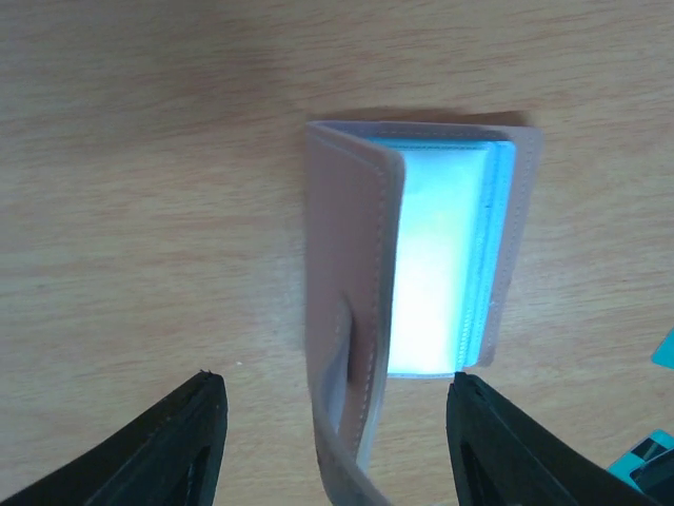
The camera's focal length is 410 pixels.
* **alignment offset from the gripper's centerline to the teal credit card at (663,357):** 15.6 cm to the right, then 6.0 cm down
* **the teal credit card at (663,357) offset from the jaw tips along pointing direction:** 8.5 cm
